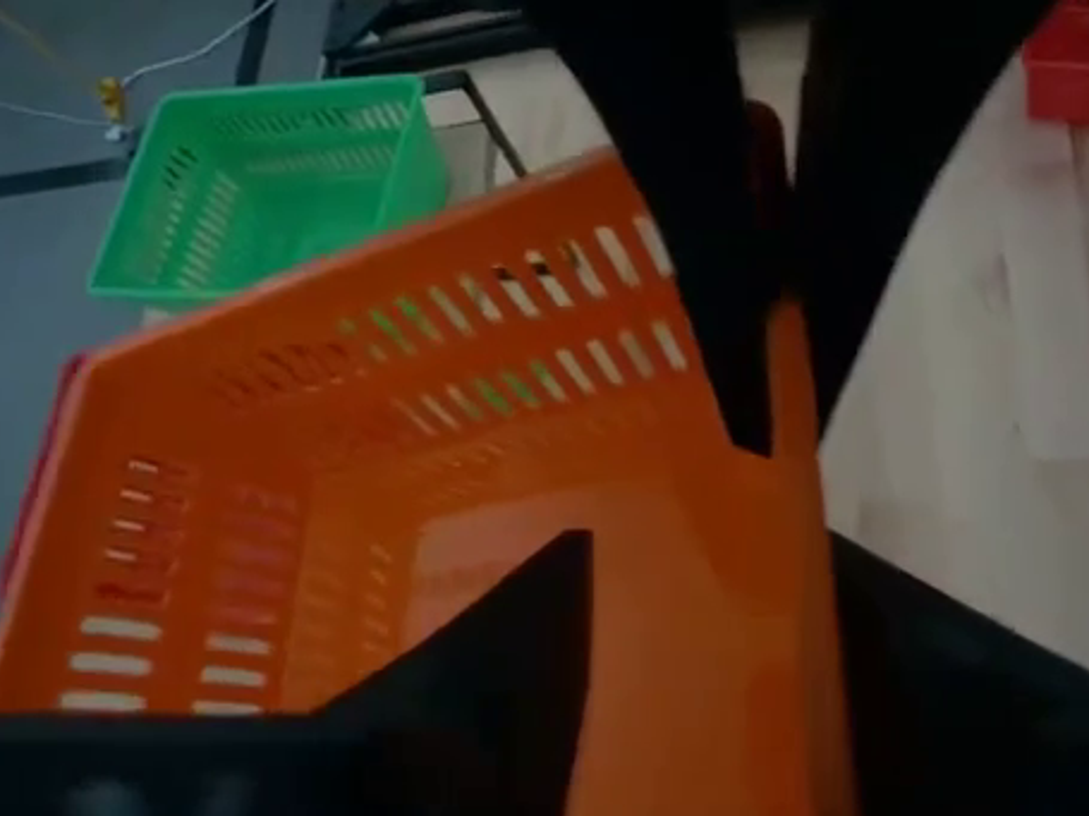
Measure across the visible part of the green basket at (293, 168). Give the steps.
Actual span ≈ 16.7 cm
Edge pixels: (121, 205), (445, 179)
Apparent span = √((445 − 121)² + (205 − 179)²) = 325 px
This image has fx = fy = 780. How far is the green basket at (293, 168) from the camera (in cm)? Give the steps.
Distance = focal length × actual span / apparent span = 780 × 16.7 / 325 = 40.1 cm
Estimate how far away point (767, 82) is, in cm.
52.5
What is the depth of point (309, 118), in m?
0.388
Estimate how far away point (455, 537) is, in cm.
23.3
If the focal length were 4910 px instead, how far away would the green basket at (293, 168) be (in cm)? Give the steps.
Distance = focal length × actual span / apparent span = 4910 × 16.7 / 325 = 252.3 cm
